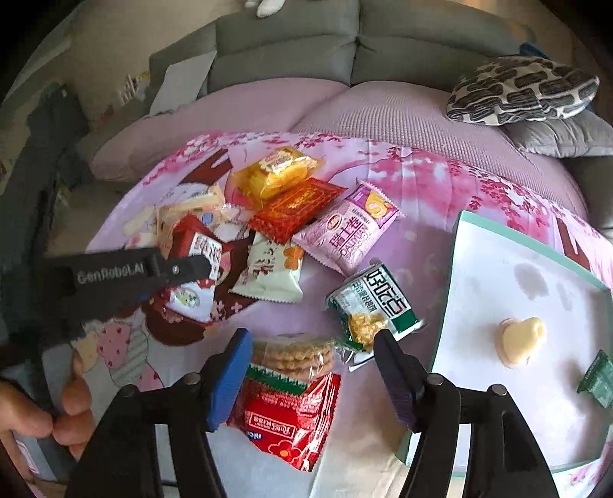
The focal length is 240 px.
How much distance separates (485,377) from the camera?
0.462ft

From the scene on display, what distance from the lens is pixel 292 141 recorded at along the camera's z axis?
368 mm

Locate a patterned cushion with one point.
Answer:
(521,90)

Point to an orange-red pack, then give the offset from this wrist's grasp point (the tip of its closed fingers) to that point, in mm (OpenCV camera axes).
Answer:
(299, 207), offset (-14, -104, 120)

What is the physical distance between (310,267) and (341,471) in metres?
0.182

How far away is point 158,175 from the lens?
0.362 m

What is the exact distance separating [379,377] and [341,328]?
51 millimetres

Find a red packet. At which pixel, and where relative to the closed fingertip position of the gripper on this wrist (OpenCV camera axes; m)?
(291,418), offset (-0.012, 0.051, -0.010)

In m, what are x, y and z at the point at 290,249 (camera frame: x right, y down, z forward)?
(-0.019, -0.019, 0.219)

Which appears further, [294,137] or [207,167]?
[294,137]

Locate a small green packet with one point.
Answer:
(600, 379)

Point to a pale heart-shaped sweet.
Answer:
(521, 341)

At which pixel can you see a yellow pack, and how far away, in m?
[278, 171], 0.259 m

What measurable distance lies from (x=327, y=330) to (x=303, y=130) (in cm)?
42.1

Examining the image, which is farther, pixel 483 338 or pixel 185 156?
pixel 185 156

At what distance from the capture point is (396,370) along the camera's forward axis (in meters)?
0.081

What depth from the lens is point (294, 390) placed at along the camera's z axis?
12.6 cm

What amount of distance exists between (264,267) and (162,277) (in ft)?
0.385

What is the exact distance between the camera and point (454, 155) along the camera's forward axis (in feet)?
1.032

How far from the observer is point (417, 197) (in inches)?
10.17

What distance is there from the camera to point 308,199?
25.9 cm

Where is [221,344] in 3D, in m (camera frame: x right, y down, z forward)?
(-0.080, 0.067, 0.194)

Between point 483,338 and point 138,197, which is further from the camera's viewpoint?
point 138,197
